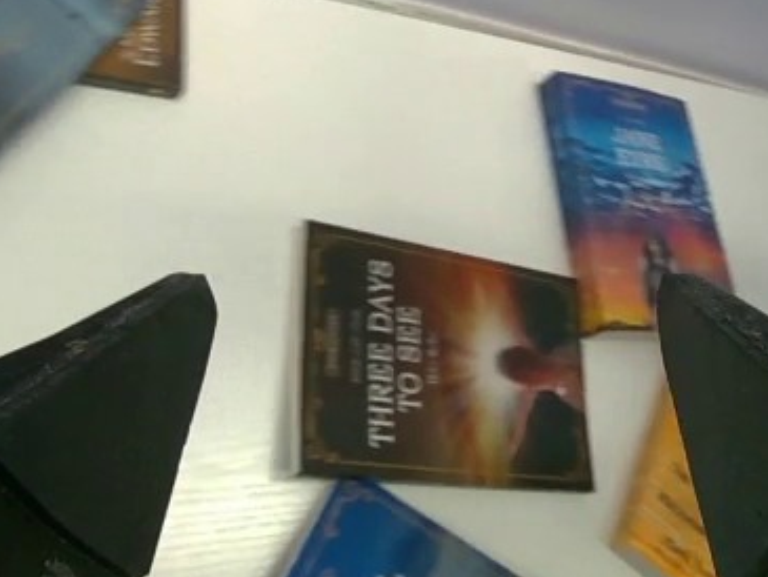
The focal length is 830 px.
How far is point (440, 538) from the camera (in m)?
0.448
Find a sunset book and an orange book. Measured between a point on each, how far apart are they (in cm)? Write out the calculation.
Sunset book: at (442, 373), depth ≈ 49.5 cm
Orange book: at (661, 535), depth ≈ 53.0 cm
Difference across the image ≈ 18.0 cm
Depth difference = 53.0 − 49.5 = 3.5 cm
Total distance = √(difference across the image² + depth difference²) = √(18.0² + 3.5²) = 18.3 cm
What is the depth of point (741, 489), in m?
0.110
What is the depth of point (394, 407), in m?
0.466
